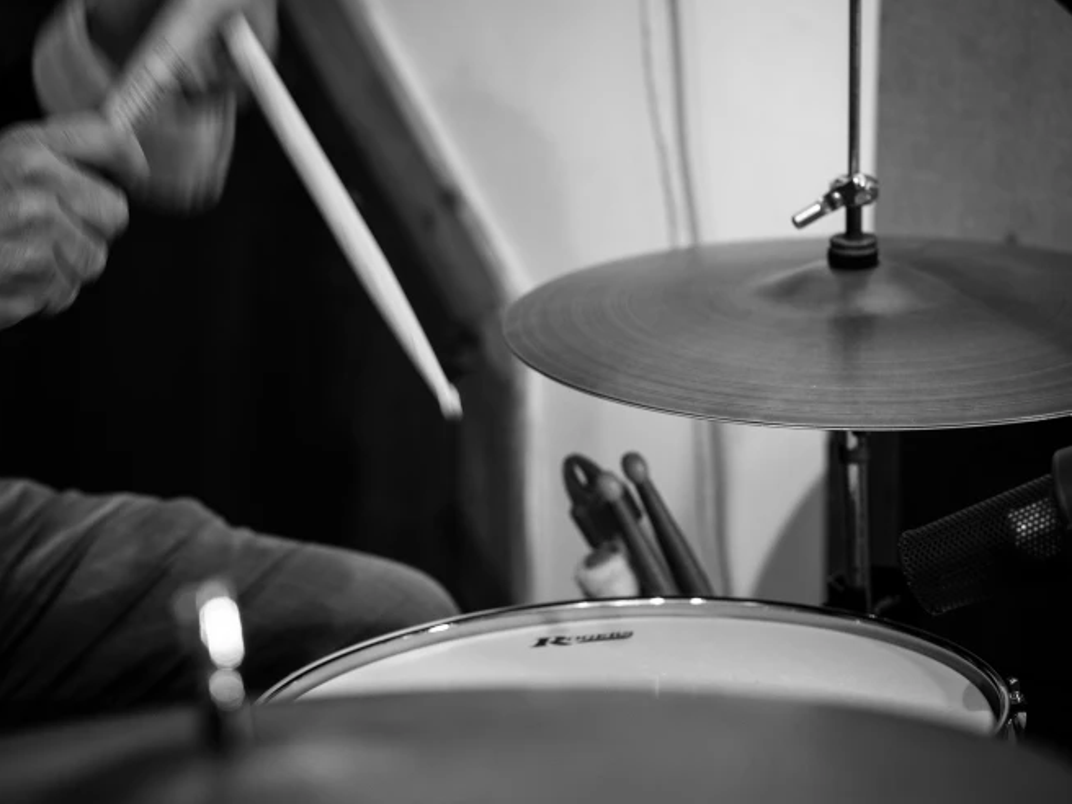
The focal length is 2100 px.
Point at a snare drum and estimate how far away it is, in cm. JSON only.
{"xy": [682, 659], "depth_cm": 100.7}
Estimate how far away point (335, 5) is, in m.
1.34
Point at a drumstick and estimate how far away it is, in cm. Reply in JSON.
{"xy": [294, 141], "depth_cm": 101.8}
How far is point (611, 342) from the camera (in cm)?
102.7
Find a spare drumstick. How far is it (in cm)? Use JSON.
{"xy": [667, 530], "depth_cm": 130.7}
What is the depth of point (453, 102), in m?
1.35
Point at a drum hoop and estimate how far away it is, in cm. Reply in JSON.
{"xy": [670, 605], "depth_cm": 103.2}
